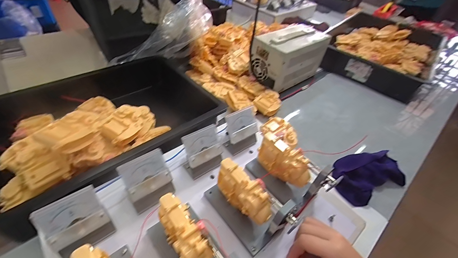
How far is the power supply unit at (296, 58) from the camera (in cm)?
73.4
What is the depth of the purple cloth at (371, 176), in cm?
49.0
